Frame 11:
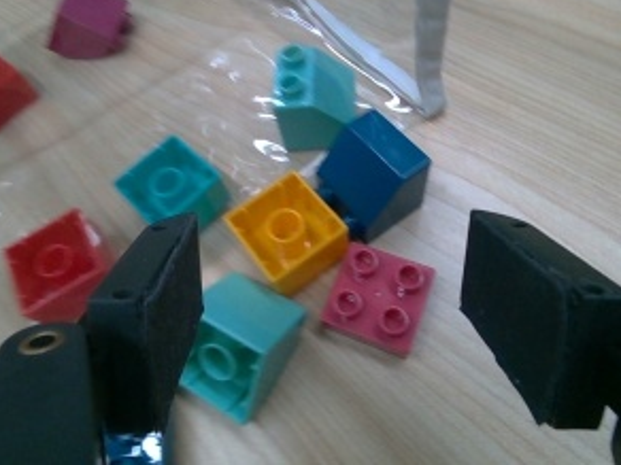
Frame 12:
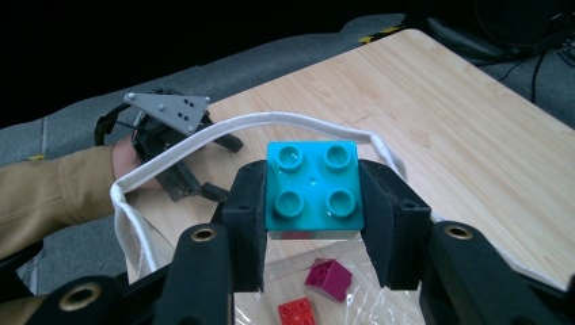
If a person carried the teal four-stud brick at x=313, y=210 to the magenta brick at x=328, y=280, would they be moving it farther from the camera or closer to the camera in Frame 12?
farther
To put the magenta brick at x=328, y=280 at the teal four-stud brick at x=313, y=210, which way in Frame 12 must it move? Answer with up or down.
up
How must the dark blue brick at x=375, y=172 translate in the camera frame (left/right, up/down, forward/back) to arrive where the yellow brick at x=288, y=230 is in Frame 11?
3.0 centimetres left, 2.0 centimetres down, 0.6 centimetres forward
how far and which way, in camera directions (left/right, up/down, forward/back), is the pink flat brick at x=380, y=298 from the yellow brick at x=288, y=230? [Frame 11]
3.1 centimetres right, 2.3 centimetres down, 0.9 centimetres back
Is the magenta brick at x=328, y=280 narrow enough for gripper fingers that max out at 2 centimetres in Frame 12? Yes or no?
no
